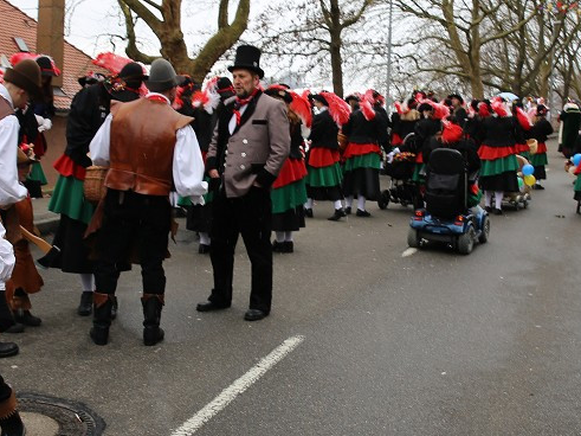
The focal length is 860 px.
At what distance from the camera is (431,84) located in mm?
51765

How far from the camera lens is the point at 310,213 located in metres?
14.0

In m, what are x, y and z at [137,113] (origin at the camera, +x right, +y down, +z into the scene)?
(-1.11, -0.77, 6.37)

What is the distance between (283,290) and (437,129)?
20.1 feet

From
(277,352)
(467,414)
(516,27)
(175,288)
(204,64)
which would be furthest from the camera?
(516,27)

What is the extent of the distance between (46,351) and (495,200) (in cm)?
1091

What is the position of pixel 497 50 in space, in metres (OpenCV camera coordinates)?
(13.48, -10.89, 55.31)

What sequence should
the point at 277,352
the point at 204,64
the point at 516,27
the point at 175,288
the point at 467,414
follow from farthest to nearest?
the point at 516,27, the point at 204,64, the point at 175,288, the point at 277,352, the point at 467,414

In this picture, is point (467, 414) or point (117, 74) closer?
point (467, 414)

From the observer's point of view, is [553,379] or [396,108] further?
[396,108]

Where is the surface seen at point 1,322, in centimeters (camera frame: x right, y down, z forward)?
(-132, 48, 400)

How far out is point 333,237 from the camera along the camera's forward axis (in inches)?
471

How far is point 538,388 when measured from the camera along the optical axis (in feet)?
19.0

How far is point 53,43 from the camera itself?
87.2ft

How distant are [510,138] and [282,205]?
700cm

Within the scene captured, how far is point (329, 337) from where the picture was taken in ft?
22.3

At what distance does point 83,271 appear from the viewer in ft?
22.8

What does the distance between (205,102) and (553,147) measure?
143ft

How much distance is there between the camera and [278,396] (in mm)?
5420

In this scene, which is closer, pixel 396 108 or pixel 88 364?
pixel 88 364

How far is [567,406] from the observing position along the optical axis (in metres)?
5.45

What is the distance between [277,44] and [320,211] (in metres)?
11.6

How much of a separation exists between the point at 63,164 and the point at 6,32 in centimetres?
2564
